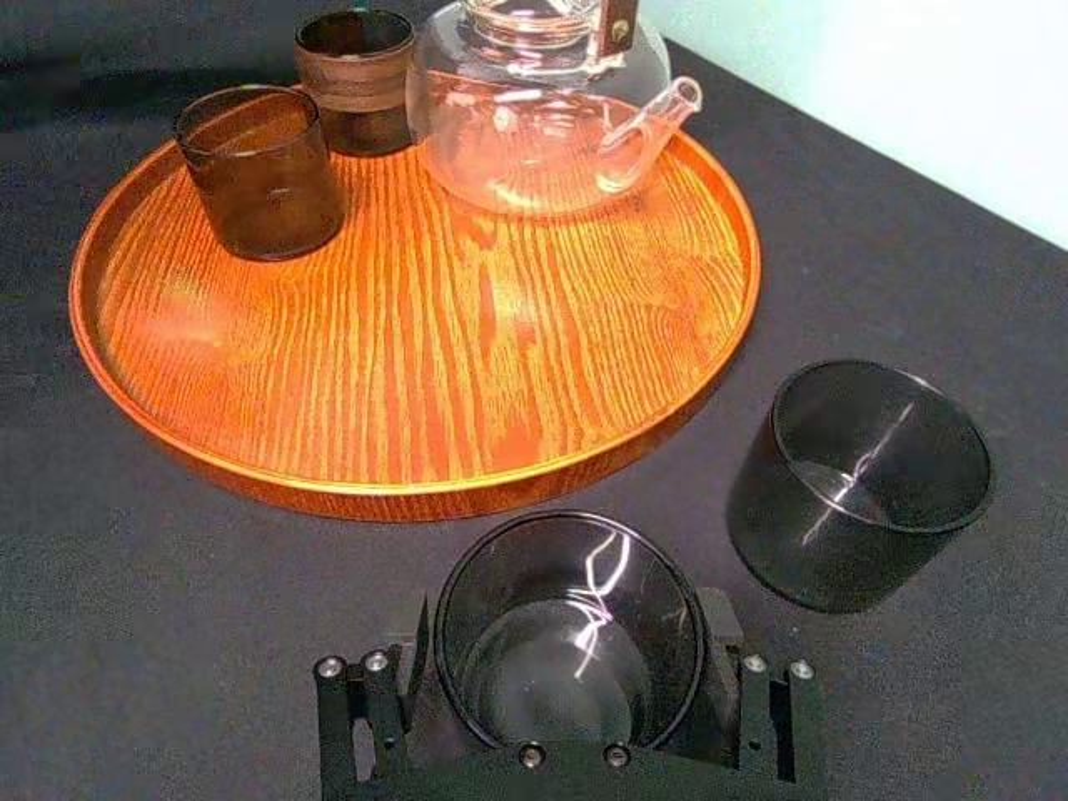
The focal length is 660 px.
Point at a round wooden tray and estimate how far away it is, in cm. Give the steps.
Location: (419, 351)
Edge pixels: (76, 334), (750, 323)
Span in the image = √((750 - 76)² + (334 - 323)²) = 674 px
Actual span ≈ 28.4 cm
Depth = focal length × actual span / span in the image = 660 × 28.4 / 674 = 27.8 cm
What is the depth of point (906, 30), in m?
0.381
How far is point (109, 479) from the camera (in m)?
0.249
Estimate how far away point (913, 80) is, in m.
0.388
